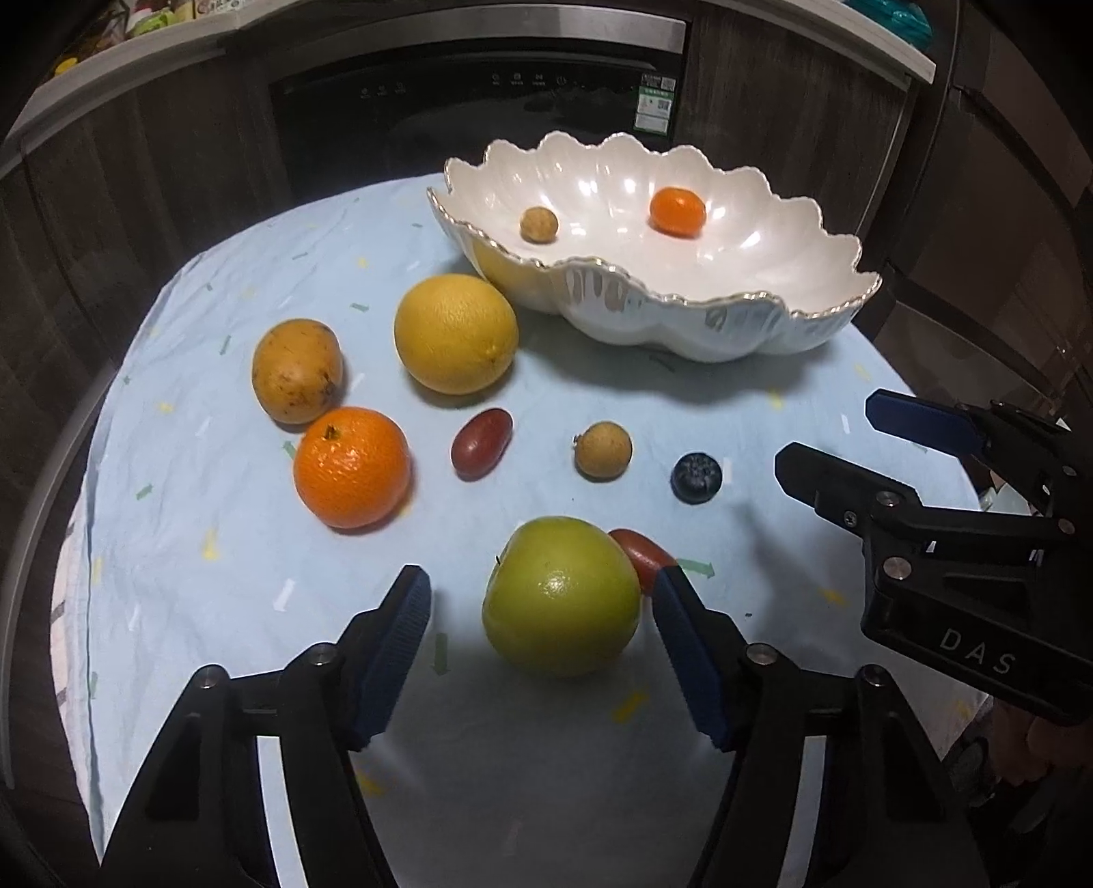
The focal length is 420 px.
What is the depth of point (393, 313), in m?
0.230
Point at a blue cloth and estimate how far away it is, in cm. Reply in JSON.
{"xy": [204, 581], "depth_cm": 13.2}
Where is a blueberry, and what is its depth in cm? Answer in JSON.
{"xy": [696, 478], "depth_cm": 16.1}
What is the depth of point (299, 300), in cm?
23.8
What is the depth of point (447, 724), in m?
0.115
